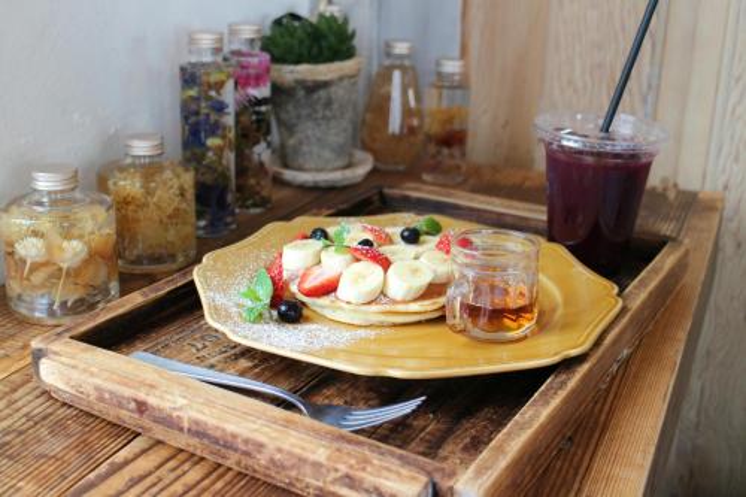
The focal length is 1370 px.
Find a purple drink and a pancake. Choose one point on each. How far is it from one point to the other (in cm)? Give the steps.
Purple drink: pixel (596, 182), depth ≈ 102.6 cm
Pancake: pixel (381, 302), depth ≈ 89.9 cm
Gap across the image ≈ 18.2 cm
Depth gap = 102.6 − 89.9 = 12.7 cm
Straight-line distance = √(gap across the image² + depth gap²) = √(18.2² + 12.7²) = 22.2 cm
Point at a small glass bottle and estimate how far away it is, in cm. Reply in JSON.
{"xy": [209, 132], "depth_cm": 109.4}
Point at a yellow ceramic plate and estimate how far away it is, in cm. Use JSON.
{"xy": [409, 342], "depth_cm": 86.9}
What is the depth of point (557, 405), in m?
0.797
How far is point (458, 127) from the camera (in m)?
1.344
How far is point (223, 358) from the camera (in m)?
0.881
